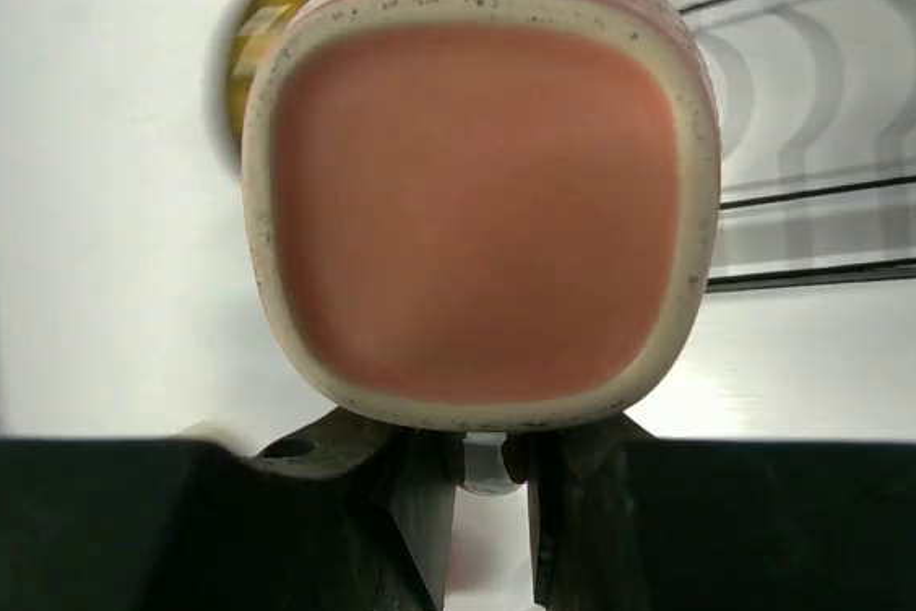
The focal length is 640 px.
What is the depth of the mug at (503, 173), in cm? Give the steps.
True size: about 5.6 cm
Edges: (242, 173), (718, 173)
Size in the image = 718 - 242 = 476 px
Depth = focal length * true size / size in the image = 640 * 5.6 / 476 = 7.5 cm
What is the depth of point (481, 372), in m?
0.080
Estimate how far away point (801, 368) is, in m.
0.292
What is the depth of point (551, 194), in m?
0.075
